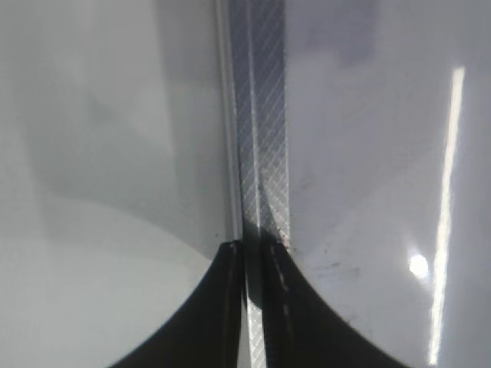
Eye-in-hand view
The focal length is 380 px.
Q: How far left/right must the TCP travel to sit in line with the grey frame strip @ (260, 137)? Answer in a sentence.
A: To be in line with the grey frame strip @ (260, 137), the fingertips should slide 0.2 centimeters to the right.
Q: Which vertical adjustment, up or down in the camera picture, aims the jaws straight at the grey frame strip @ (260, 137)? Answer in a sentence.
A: In the wrist camera frame, the gripper points at the grey frame strip @ (260, 137) by going up.
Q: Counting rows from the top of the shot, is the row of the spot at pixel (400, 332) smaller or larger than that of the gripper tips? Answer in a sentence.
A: The row number is larger for the spot at pixel (400, 332).
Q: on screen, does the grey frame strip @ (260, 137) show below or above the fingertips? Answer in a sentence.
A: In the picture, the grey frame strip @ (260, 137) is above the fingertips.
